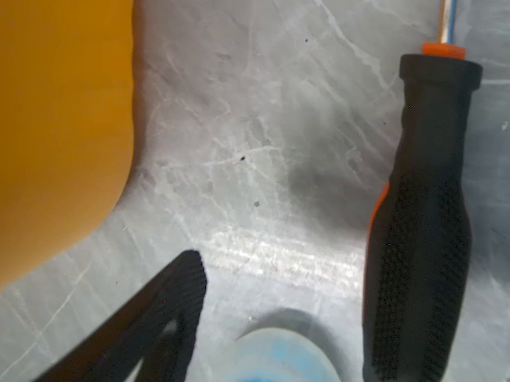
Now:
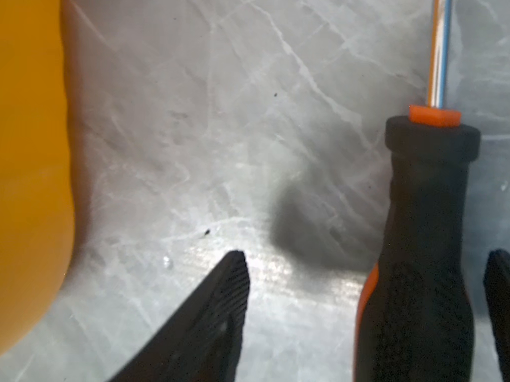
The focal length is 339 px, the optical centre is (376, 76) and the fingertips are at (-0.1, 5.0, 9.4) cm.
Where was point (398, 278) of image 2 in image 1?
[405, 184]
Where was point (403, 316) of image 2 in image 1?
[409, 213]
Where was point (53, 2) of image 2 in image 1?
out of view
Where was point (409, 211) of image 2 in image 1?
[417, 131]
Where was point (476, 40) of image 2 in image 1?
out of view
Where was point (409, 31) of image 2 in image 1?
out of view
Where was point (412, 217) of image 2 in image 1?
[419, 135]
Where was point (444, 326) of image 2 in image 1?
[444, 225]
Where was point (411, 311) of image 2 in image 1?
[415, 209]
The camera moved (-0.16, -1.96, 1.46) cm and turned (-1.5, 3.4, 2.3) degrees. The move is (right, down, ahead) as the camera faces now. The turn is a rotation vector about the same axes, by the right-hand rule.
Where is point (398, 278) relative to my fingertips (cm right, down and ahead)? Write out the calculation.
In image 1: (405, 184)
Lens distortion: small
With the camera's turn undone = (405, 184) rotated by (1.5, -3.4, -2.3) degrees = (389, 173)
Parallax in y = 173 - 278 = -105 px
Pixels from centre = 173 - 76 = 97 px
Depth = (focal length * move down - pixels from centre * move ahead) / parallax = (339 * (-1.96) - 97 * 1.46) / (-105) = (-664.44 - 141.62) / (-105) = -806.06 / (-105) = 7.7 cm
Right of the camera ≈ 0.5 cm
Down from the camera ≈ 4.3 cm
From the fingertips = (right, down, depth) - fingertips = (0.5, 4.3, 7.7) - (-0.1, 5.0, 9.4) = (0.6, -0.7, -1.7) cm
Is that point where the fingertips would close? maybe
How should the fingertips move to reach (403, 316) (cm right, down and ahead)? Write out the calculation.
In image 1: (409, 213)
Lens distortion: small
With the camera's turn undone = (409, 213) rotated by (1.5, -3.4, -2.3) degrees = (394, 201)
Parallax in y = 201 - 316 = -115 px
Pixels from centre = 201 - 76 = 125 px
Depth = (focal length * move down - pixels from centre * move ahead) / parallax = (339 * (-1.96) - 125 * 1.46) / (-115) = (-664.44 - 182.5) / (-115) = -846.94 / (-115) = 7.4 cm
Right of the camera ≈ 0.6 cm
Down from the camera ≈ 4.9 cm
From the fingertips = (right, down, depth) - fingertips = (0.6, 4.9, 7.4) - (-0.1, 5.0, 9.4) = (0.7, -0.1, -2.0) cm
Is that point where the fingertips would close? maybe
